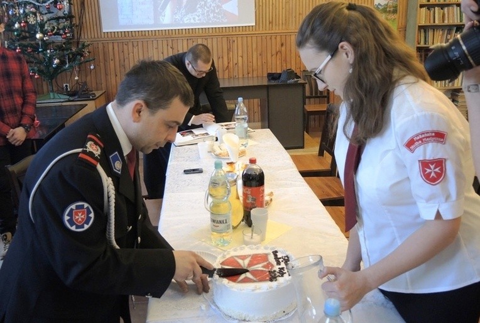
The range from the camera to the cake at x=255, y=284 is 2.1 meters.
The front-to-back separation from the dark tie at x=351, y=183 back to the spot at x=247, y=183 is 0.6 meters.
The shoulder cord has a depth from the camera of 2.1 meters.
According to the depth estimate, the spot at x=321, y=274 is 1.9 meters from the camera.
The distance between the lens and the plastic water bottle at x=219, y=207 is 2.5 meters.
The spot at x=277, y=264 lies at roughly 2.2 meters from the camera.
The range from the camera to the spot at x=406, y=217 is 2.0 meters.
